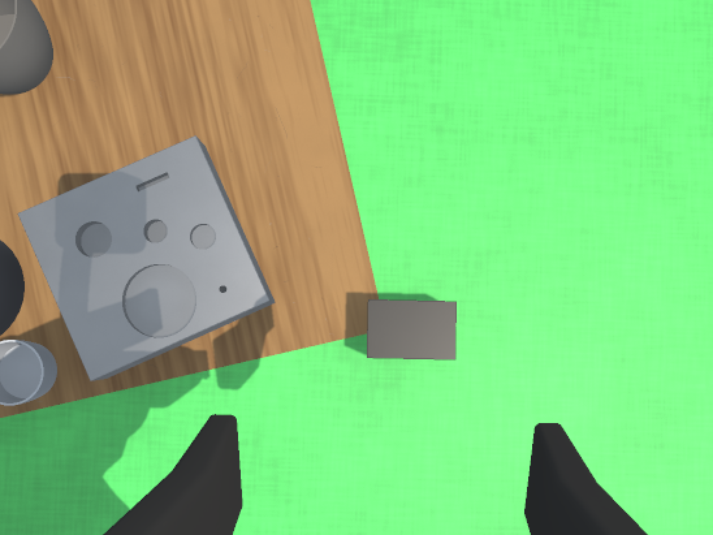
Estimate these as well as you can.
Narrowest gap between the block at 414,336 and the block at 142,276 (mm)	63 millimeters
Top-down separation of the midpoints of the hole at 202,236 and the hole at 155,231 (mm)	31 millimeters
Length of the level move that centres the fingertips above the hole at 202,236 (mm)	147 millimeters
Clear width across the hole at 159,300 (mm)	47 millimeters
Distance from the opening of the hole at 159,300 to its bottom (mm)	5 millimeters
